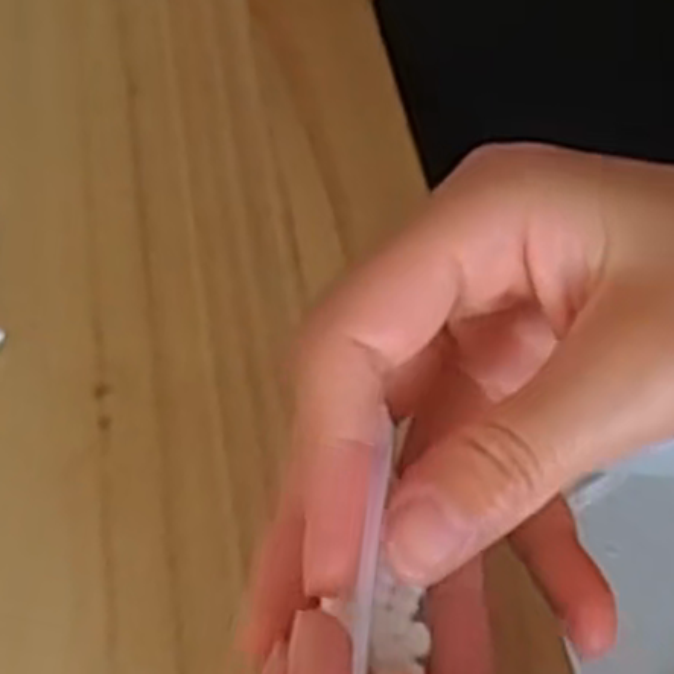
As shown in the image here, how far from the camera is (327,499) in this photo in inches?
8.03

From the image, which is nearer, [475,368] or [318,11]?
[475,368]

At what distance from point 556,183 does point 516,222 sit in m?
0.011

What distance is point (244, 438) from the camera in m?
0.304

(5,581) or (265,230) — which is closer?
(5,581)

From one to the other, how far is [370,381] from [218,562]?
9.6 cm

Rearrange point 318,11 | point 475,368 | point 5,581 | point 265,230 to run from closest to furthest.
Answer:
point 475,368
point 5,581
point 265,230
point 318,11

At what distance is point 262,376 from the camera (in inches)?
12.34

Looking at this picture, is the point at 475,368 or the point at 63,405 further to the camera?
the point at 63,405

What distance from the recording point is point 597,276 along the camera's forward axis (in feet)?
0.694

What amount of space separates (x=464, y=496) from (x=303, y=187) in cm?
15.4

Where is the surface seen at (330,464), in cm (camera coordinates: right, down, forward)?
(-0.1, 2.2, 20.5)

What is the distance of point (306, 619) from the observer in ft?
0.651

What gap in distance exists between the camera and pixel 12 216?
33.4cm

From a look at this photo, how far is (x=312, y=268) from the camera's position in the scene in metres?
0.328

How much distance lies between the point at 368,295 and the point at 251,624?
0.206 ft

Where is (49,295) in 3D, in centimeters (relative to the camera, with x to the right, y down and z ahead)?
(-7.9, -1.1, 32.1)

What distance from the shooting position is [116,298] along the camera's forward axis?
0.324m

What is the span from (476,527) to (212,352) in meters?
0.125

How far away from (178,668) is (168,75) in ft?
0.596

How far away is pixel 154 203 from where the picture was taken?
1.121ft

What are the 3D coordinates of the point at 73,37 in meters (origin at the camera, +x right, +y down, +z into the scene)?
(-0.085, -0.097, 0.371)

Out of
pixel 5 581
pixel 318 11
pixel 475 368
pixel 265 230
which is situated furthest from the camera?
pixel 318 11
